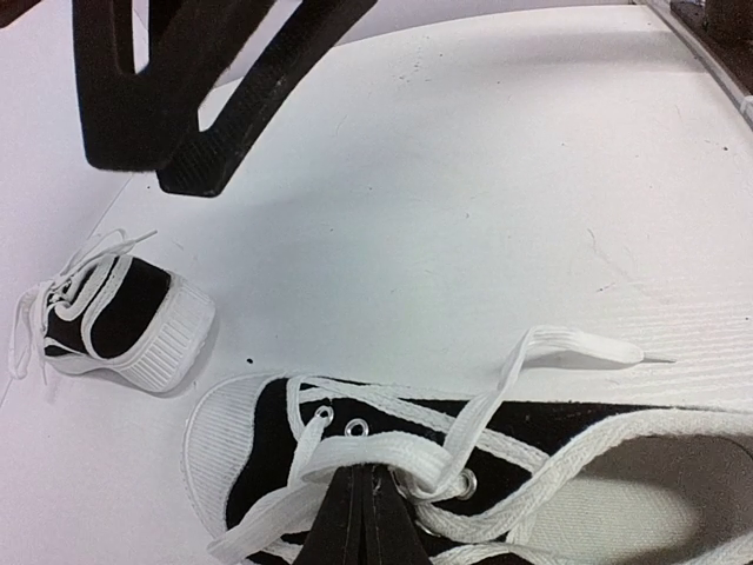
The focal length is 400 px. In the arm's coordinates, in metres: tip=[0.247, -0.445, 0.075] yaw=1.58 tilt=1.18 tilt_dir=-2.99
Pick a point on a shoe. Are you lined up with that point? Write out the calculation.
Shoe: at (537, 483)
Going straight down, the gripper lands at: (427, 508)
Offset right in the picture ≈ 0.041 m
Offset up in the picture ≈ -0.008 m, ignoring height (the point only appears above the landing spot because of the viewpoint)
Picture right, in the arm's axes = (cos(yaw), sin(yaw)) = (cos(1.58), sin(1.58)) = (-0.009, 1.000)
Picture up, in the arm's axes = (-sin(yaw), cos(yaw)) = (-1.000, -0.009)
Move = offset right × picture right + offset up × picture up = 0.041 × (-0.009, 1.000) + (-0.008) × (-1.000, -0.009) = (0.008, 0.041) m
Goal = tip + move = (0.247, -0.445) + (0.008, 0.041) = (0.255, -0.404) m
Distance to move = √(0.008² + 0.041²) = 0.042 m
Lined up (within 0.02 m)? 0.042 ≥ 0.02, so no
